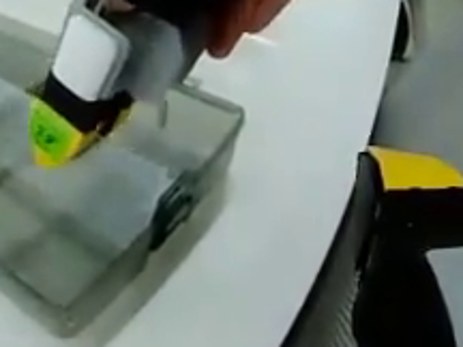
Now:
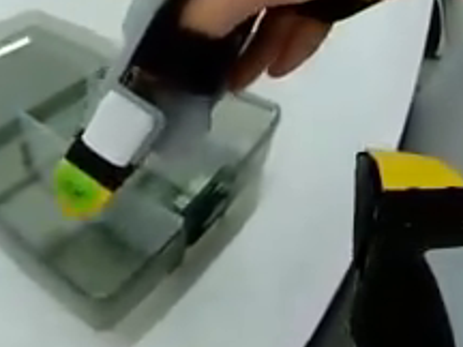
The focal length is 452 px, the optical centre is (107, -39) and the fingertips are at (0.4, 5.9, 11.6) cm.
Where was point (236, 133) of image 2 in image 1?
[198, 138]
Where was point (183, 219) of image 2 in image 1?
[148, 220]
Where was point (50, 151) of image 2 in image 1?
[11, 153]
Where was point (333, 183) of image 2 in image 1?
[299, 189]
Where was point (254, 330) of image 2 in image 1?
[222, 338]
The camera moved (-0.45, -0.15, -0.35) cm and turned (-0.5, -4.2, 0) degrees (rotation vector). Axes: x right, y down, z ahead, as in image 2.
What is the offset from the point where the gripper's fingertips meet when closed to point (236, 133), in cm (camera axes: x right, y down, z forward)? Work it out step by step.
Same point in image 1: (198, 138)
Lens distortion: too large to triangulate
Depth ≈ 25.9 cm
Right of the camera ≈ 8.1 cm
Down from the camera ≈ 10.7 cm
Offset = (right, down, depth) − fingertips = (8.1, 10.7, 25.9) − (0.4, 5.9, 11.6) = (7.7, 4.8, 14.3) cm
If I closed now, would that point be between the fingertips? no
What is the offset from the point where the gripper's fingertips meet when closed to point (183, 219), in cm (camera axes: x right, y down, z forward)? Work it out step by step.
Same point in image 1: (148, 220)
Lens distortion: too large to triangulate
Depth ≈ 17.5 cm
Right of the camera ≈ 3.4 cm
Down from the camera ≈ 11.5 cm
Offset = (right, down, depth) − fingertips = (3.4, 11.5, 17.5) − (0.4, 5.9, 11.6) = (3.0, 5.6, 5.9) cm
If I closed now, would that point be between the fingertips? no
